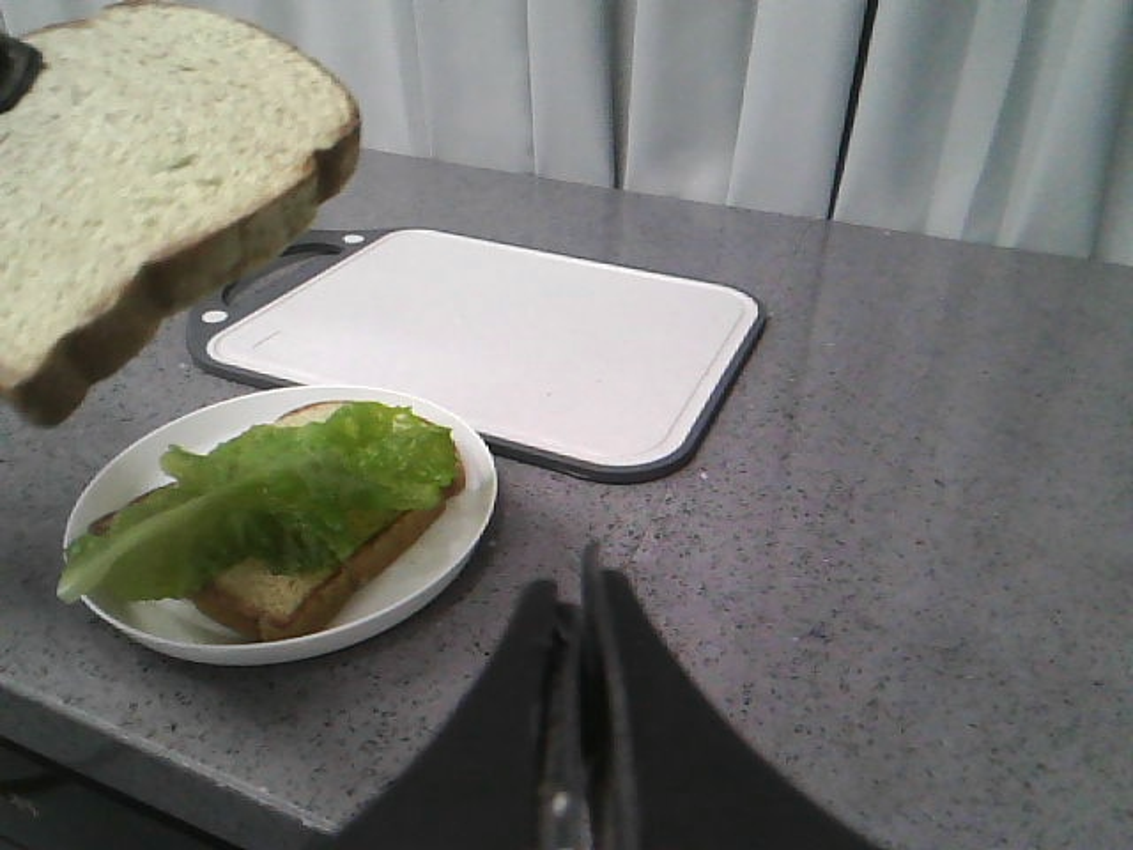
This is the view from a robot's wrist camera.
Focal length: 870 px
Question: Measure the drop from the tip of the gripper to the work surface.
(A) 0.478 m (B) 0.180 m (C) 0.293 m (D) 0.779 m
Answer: B

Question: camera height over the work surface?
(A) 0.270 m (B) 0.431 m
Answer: A

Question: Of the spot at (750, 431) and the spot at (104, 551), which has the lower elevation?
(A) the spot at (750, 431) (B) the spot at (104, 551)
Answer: A

